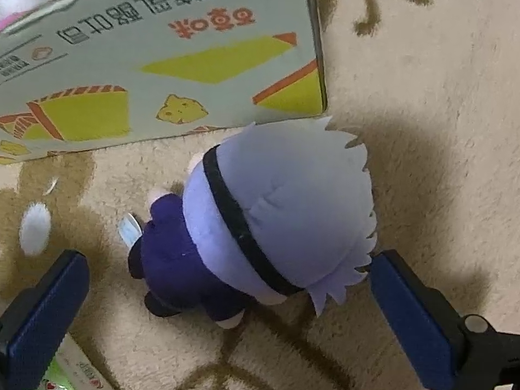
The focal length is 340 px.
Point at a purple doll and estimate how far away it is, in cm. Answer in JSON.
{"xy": [272, 216], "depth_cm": 10.7}
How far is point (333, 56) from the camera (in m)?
0.167
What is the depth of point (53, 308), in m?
0.080
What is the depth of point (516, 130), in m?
0.122
